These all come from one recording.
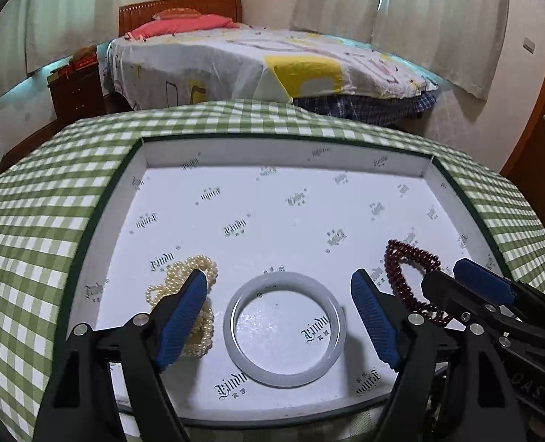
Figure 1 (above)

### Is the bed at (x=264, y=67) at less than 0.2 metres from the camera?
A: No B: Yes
A

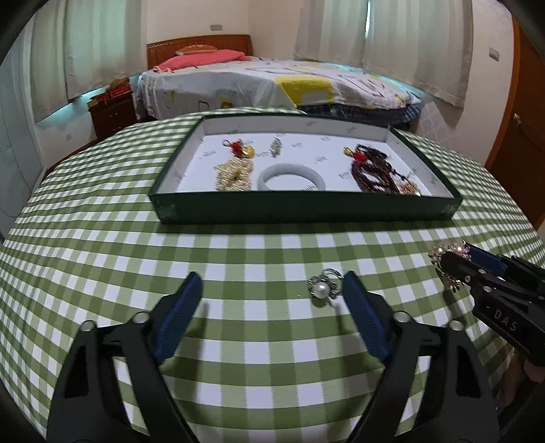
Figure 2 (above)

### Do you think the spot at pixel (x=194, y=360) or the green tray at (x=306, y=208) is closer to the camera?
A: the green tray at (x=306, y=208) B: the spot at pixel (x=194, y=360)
B

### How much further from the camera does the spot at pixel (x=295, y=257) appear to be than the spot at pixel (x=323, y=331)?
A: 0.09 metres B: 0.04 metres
B

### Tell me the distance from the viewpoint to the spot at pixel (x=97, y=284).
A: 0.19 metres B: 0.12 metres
B

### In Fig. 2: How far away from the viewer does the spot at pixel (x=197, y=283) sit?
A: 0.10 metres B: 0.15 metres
A

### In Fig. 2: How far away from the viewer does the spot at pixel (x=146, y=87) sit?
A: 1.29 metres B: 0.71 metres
A

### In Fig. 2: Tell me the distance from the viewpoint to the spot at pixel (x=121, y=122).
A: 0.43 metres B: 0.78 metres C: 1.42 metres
C

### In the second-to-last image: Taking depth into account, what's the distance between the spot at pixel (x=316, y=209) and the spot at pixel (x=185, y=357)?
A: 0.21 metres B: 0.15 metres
B

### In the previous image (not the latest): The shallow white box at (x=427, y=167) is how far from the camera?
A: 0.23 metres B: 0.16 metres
A

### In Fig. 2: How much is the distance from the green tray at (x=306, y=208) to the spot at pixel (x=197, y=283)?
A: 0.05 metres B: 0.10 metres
B

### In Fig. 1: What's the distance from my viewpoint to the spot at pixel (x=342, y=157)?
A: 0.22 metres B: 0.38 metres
A

